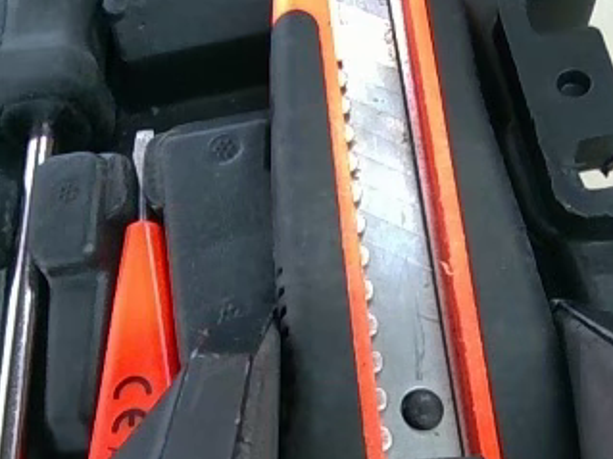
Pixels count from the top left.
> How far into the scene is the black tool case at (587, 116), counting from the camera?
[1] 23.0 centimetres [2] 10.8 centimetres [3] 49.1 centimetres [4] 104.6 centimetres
[2] 10.8 centimetres
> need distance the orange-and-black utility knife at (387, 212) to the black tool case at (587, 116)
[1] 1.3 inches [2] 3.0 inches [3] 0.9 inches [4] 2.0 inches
[1] 1.3 inches
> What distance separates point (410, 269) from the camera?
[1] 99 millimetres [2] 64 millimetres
[1] 99 millimetres
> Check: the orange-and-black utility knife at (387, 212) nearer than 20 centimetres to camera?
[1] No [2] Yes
[2] Yes
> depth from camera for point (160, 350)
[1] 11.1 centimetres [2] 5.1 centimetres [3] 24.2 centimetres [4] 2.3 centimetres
[1] 11.1 centimetres
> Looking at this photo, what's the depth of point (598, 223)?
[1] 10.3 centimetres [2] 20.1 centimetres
[1] 10.3 centimetres
